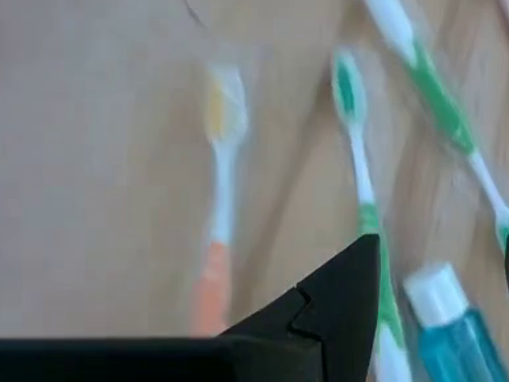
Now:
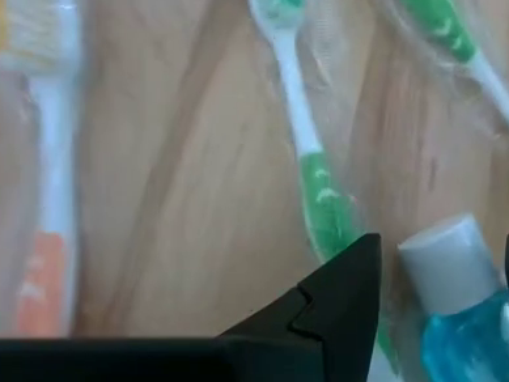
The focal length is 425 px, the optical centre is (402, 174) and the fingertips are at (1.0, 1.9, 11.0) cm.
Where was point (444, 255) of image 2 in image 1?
[433, 285]
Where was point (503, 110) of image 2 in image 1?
[486, 189]
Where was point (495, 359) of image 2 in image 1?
[462, 359]
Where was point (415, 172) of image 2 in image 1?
[427, 224]
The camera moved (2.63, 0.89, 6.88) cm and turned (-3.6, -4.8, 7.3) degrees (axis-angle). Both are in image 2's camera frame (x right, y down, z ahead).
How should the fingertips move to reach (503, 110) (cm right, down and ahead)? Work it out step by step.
In image 1: (486, 189)
Lens distortion: small
With the camera's turn undone = (486, 189) rotated by (3.6, 4.8, -7.3) degrees = (523, 149)
Shift in y = 149 − 110 = 39 px
Pixels from centre = 149 − 174 = -25 px
Depth = (focal length × move down − pixels from centre × move ahead) ÷ shift = (425 × 0.89 − (-25) × 6.88) ÷ 39 = (378.25 − (-172)) ÷ 39 = 550.25 ÷ 39 = 14.1 cm
Right of the camera = (x − centre x) × depth ÷ focal length = (503 − 402) × 14.1 ÷ 425 = 3.4 cm
Down from the camera = (y − centre y) × depth ÷ focal length = (110 − 174) × 14.1 ÷ 425 = -2.1 cm
Offset = (right, down, depth) − fingertips = (3.4, -2.1, 14.1) − (1.0, 1.9, 11.0) = (2.4, -4.0, 3.1) cm
Is that point where the fingertips would close? no
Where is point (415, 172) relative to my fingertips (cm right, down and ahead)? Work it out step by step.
In image 1: (427, 224)
Lens distortion: small
With the camera's turn undone = (427, 224) rotated by (3.6, 4.8, -7.3) degrees = (467, 192)
Shift in x = 467 − 415 = 52 px
Pixels from centre = 467 − 402 = 65 px
Depth = (focal length × move right − pixels from centre × move ahead) ÷ shift = (425 × 2.63 − 65 × 6.88) ÷ 52 = (1117.75 − 447.2) ÷ 52 = 670.55 ÷ 52 = 12.9 cm
Right of the camera = (x − centre x) × depth ÷ focal length = (415 − 402) × 12.9 ÷ 425 = 0.4 cm
Down from the camera = (y − centre y) × depth ÷ focal length = (172 − 174) × 12.9 ÷ 425 = -0.1 cm
Offset = (right, down, depth) − fingertips = (0.4, -0.1, 12.9) − (1.0, 1.9, 11.0) = (-0.6, -2.0, 1.9) cm
Is that point where the fingertips would close? no
